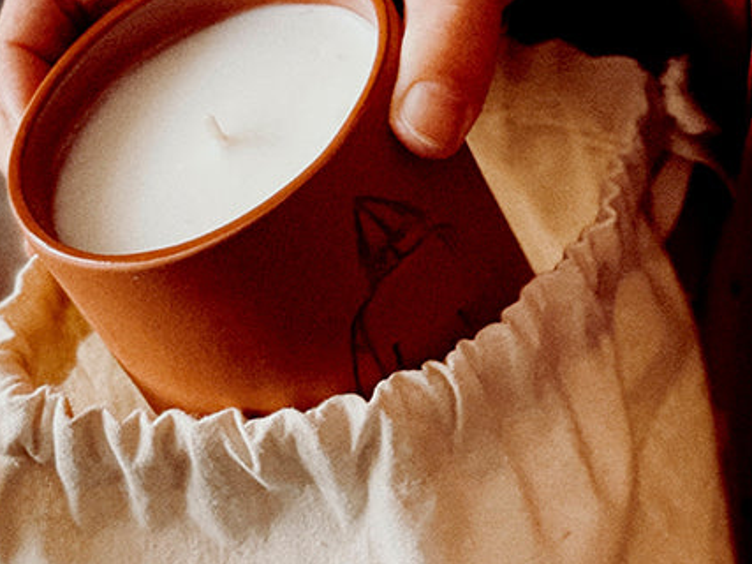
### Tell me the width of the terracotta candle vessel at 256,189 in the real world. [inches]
3 in

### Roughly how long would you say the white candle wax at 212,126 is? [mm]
72 mm

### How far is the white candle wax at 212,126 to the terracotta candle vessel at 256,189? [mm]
17 mm

